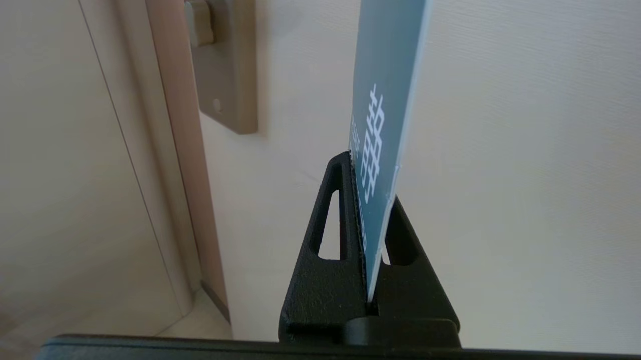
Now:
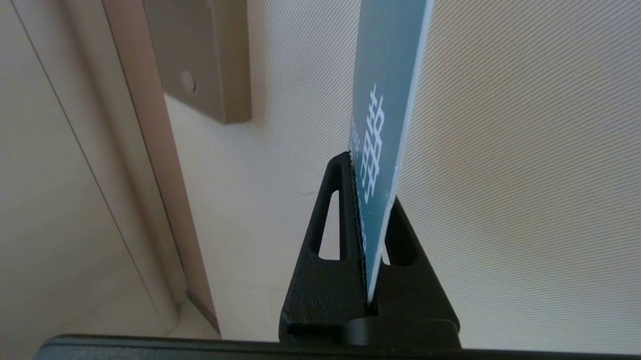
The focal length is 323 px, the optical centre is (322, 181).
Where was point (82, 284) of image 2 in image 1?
[117, 266]
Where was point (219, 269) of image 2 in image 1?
[231, 251]
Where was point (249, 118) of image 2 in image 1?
[257, 130]
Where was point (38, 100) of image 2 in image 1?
[99, 111]
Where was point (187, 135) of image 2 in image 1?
[213, 142]
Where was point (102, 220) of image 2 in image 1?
[137, 212]
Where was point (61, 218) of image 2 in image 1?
[106, 207]
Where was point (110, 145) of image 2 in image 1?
[149, 149]
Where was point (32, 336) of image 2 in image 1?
[76, 306]
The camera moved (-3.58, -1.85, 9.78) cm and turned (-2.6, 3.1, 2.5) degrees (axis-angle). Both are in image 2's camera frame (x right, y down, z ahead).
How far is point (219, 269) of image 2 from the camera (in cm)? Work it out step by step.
In image 1: (231, 251)
Lens distortion: small
Corrected for the turn = (231, 251) rotated by (2.6, -3.1, -2.5) degrees = (216, 241)
Parallax in y = 241 - 269 = -28 px
Pixels from centre = 241 - 181 = 60 px
Depth = (focal length * move down - pixels from centre * move ahead) / parallax = (323 * (-1.85) - 60 * 9.78) / (-28) = (-597.55 - 586.8) / (-28) = -1184.35 / (-28) = 42.3 cm
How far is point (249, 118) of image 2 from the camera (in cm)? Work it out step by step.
In image 1: (257, 130)
Lens distortion: small
Corrected for the turn = (257, 130) rotated by (2.6, -3.1, -2.5) degrees = (235, 117)
Parallax in x = 235 - 249 = -14 px
Pixels from centre = 235 - 322 = -87 px
Depth = (focal length * move right - pixels from centre * move ahead) / parallax = (323 * (-3.58) - (-87) * 9.78) / (-14) = (-1156.34 - (-850.86)) / (-14) = -305.48 / (-14) = 21.8 cm
